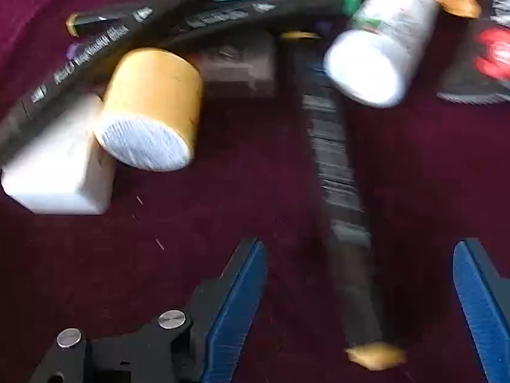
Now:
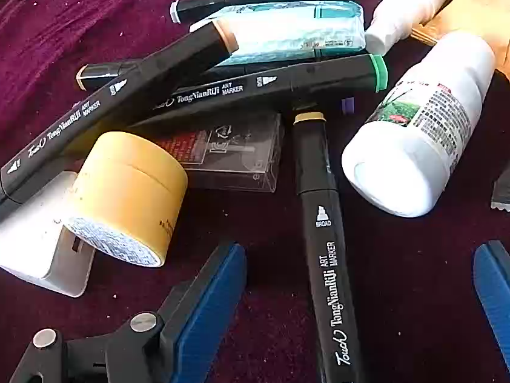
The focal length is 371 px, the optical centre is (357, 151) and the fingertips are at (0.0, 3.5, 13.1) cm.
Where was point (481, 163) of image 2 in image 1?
[429, 70]
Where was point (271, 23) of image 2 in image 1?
out of view
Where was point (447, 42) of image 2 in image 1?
out of view
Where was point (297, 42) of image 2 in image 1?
out of view
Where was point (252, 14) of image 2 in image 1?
out of view
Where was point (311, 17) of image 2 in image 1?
out of view
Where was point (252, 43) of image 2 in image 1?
out of view
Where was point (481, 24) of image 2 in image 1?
out of view
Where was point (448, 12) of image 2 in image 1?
out of view
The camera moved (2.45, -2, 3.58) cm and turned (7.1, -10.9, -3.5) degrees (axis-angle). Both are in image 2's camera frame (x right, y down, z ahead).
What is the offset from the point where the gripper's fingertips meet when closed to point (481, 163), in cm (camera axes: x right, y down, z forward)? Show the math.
Same point in image 1: (429, 70)
Lens distortion: small
Without the rotation = (429, 70) rotated by (-7.1, 10.9, 3.5) degrees = (508, 121)
Shift in y = 121 − 163 = -42 px
Pixels from centre = 121 − 151 = -30 px
Depth = (focal length × move down − pixels from centre × move ahead) ÷ shift = (371 × (-2) − (-30) × 3.58) ÷ (-42) = (-742 − (-107.4)) ÷ (-42) = -634.6 ÷ (-42) = 15.1 cm
Right of the camera ≈ 5.3 cm
Down from the camera ≈ 0.5 cm
Offset = (right, down, depth) − fingertips = (5.3, 0.5, 15.1) − (0.0, 3.5, 13.1) = (5.3, -3.0, 2.0) cm
Between the fingers? no
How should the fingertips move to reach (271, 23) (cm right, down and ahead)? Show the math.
Same point in image 1: out of view, so can't triangulate
Estimated depth ≈ 14.4 cm
Right of the camera ≈ -3.6 cm
Down from the camera ≈ -5.3 cm
Offset = (right, down, depth) − fingertips = (-3.6, -5.3, 14.4) − (0.0, 3.5, 13.1) = (-3.6, -8.8, 1.3) cm
Between the fingers? no
